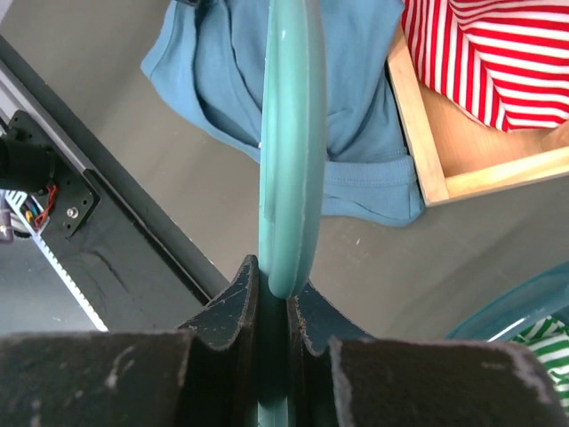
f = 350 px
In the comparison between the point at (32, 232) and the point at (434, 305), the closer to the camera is the point at (434, 305).
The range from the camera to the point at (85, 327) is 429 millimetres.
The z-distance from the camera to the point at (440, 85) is 273 millimetres.
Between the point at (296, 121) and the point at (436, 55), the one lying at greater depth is the point at (436, 55).
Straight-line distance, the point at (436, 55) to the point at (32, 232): 525 millimetres.
